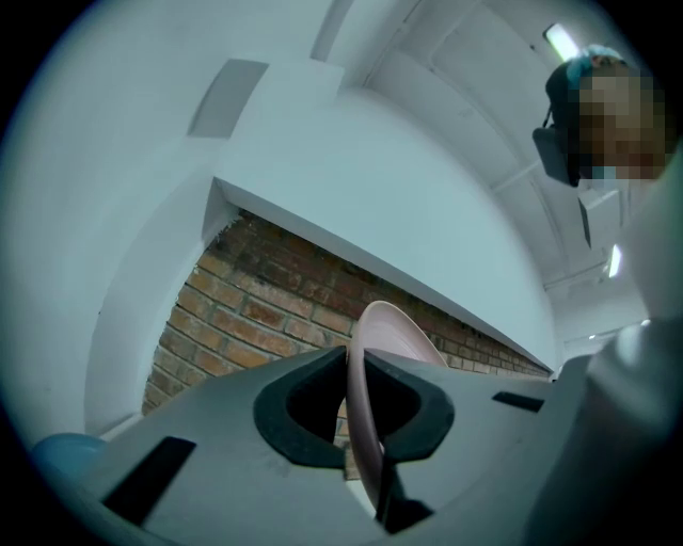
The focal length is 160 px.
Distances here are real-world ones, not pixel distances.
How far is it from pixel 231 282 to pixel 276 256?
0.476 ft

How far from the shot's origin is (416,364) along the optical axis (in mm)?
80

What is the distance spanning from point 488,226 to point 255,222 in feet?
3.837

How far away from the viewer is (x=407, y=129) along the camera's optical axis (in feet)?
2.240

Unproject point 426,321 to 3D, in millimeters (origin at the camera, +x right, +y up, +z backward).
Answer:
(320, -193, -581)

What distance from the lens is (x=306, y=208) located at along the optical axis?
1.119ft

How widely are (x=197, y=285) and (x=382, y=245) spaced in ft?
1.619

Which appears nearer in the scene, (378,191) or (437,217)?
(378,191)

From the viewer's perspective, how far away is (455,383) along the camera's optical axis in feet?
0.174

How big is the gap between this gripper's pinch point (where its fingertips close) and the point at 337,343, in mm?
359

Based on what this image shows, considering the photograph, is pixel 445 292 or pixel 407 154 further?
pixel 407 154

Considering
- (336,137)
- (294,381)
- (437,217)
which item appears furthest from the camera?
(437,217)

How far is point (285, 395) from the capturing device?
0.056 m

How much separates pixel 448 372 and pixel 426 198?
614mm

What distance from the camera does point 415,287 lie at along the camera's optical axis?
0.457m

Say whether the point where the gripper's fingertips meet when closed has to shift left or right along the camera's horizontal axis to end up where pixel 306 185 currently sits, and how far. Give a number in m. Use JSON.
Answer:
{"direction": "left", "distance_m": 0.095}

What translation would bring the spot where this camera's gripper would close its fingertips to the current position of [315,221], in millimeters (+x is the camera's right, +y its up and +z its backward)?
(-74, 168, -237)

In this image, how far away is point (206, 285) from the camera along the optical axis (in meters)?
0.348

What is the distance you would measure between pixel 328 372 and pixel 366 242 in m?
0.323

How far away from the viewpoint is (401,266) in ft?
1.312

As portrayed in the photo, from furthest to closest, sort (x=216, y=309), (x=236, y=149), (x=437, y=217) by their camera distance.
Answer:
(x=437, y=217) > (x=216, y=309) > (x=236, y=149)

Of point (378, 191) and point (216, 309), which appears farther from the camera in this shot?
point (378, 191)

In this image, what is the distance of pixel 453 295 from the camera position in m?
0.450

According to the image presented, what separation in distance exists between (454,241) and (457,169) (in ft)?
2.227

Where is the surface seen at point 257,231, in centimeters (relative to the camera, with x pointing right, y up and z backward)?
(-26.2, 12.2, -44.4)

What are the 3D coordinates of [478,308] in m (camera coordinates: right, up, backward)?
(0.502, -0.137, -0.498)

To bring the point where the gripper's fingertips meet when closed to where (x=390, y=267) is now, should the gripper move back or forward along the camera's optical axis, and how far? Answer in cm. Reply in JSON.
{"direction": "forward", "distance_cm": 29.9}
